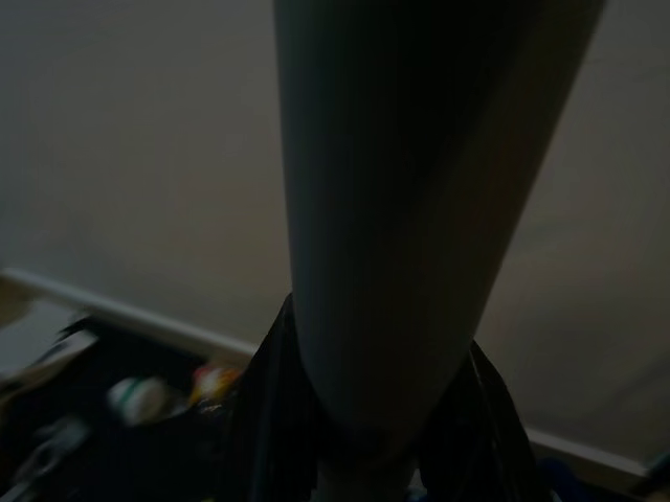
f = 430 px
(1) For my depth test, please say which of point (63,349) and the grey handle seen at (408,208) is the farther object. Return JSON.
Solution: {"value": "point (63,349)"}
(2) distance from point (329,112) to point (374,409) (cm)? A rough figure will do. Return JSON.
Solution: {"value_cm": 4}
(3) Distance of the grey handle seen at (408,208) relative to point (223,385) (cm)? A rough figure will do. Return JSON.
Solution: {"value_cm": 80}
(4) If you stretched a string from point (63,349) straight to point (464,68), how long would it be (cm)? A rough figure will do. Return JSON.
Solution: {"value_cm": 104}
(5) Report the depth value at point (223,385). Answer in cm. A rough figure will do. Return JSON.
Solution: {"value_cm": 78}
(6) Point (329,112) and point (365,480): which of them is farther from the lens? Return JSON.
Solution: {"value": "point (365,480)"}
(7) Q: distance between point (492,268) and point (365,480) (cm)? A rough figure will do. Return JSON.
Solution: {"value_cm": 5}
